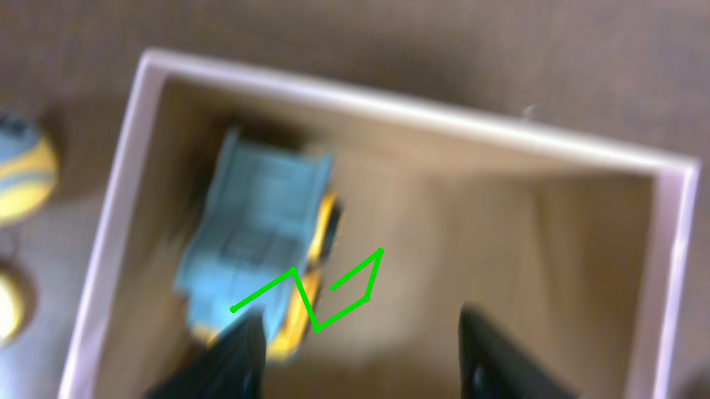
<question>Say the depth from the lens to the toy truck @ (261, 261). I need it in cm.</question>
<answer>14.8</answer>
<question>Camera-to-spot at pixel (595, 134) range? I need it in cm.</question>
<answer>22.4</answer>
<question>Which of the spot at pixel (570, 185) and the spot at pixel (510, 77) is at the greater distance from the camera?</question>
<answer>spot at pixel (510, 77)</answer>
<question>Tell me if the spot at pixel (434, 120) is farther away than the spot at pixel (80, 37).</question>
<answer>No</answer>
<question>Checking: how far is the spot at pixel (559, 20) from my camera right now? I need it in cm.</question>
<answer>22.9</answer>
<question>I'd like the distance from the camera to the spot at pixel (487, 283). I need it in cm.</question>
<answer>21.5</answer>
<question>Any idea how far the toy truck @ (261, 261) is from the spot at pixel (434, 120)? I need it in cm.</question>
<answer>8.8</answer>
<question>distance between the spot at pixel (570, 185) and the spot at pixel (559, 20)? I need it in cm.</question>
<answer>12.7</answer>
